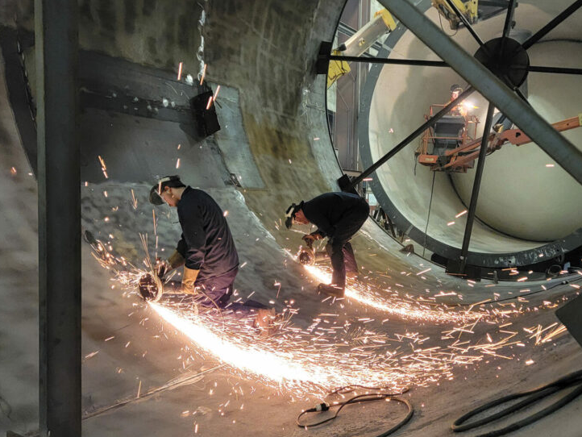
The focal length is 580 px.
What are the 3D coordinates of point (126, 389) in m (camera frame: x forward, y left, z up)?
(2.40, 0.67, -0.70)

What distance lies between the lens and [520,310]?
397 centimetres

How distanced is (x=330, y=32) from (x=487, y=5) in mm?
2684

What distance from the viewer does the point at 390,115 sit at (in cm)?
679

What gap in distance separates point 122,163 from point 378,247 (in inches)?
106

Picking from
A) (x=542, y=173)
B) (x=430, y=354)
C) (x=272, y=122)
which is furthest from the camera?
(x=542, y=173)

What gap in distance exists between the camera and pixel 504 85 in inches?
58.8

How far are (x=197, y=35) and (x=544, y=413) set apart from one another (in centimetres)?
366

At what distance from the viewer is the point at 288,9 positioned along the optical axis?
483 cm

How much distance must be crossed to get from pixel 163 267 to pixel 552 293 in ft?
9.65

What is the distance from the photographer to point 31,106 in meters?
3.03

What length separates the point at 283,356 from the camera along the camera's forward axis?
305cm

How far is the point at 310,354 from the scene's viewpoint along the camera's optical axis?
3116 mm

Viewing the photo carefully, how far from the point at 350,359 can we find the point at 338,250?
108cm

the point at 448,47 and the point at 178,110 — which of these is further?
the point at 178,110

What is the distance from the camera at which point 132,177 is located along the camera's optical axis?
358 cm

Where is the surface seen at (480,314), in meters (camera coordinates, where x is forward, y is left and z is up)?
(4.03, -1.35, -0.69)

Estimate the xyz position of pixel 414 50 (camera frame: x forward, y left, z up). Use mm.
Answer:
(6587, -1429, 1936)

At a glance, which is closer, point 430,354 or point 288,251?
point 430,354

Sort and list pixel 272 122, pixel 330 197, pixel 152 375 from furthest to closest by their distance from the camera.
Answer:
pixel 272 122 > pixel 330 197 > pixel 152 375

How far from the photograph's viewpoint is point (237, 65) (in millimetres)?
4600

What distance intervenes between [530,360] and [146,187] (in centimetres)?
241
